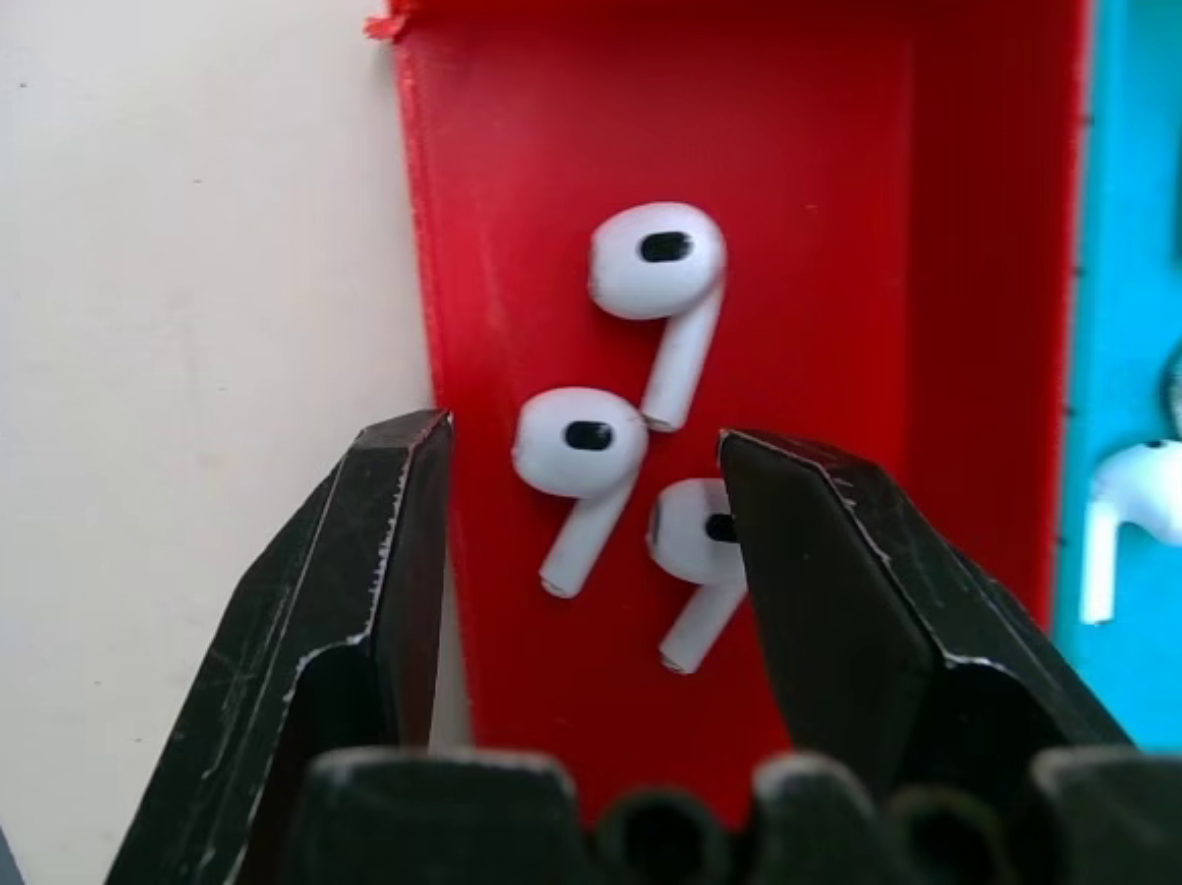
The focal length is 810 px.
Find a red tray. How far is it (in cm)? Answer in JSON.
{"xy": [841, 80], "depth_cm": 10.7}
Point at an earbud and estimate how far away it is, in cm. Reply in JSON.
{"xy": [656, 253], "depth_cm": 10.0}
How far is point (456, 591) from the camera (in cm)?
11.9
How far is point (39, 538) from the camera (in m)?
0.12
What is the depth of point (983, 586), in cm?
6.7
